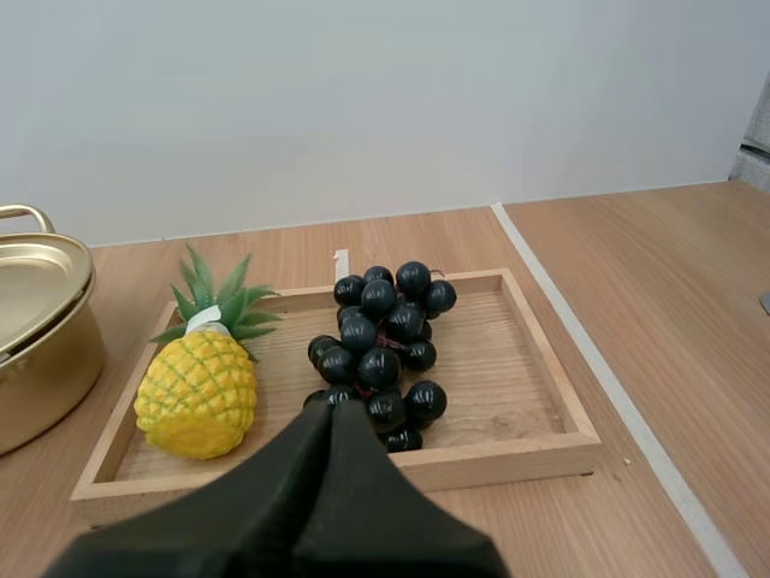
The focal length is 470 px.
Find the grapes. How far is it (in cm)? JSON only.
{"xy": [385, 351], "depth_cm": 24.1}
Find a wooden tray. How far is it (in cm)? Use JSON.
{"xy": [507, 465], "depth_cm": 23.1}
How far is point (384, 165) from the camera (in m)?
0.46
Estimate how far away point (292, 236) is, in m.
0.47
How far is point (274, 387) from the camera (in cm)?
29.5
